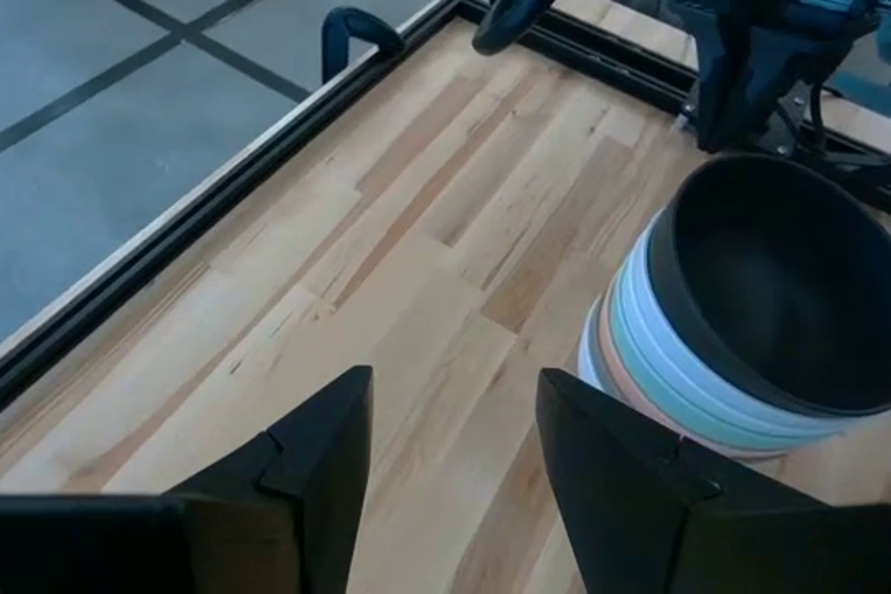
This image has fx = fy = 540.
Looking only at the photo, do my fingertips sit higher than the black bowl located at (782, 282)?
no
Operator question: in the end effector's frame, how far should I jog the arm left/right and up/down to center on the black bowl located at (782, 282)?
8.5 inches right / 1.8 inches down
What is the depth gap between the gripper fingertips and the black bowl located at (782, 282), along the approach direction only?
8.5 inches
